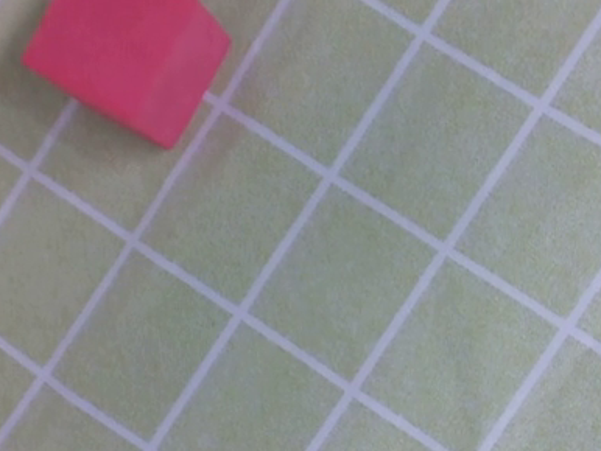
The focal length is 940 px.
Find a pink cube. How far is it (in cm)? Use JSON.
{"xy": [128, 41], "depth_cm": 24.3}
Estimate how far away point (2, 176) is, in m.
0.285
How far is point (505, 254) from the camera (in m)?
0.258
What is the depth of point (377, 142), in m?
0.266
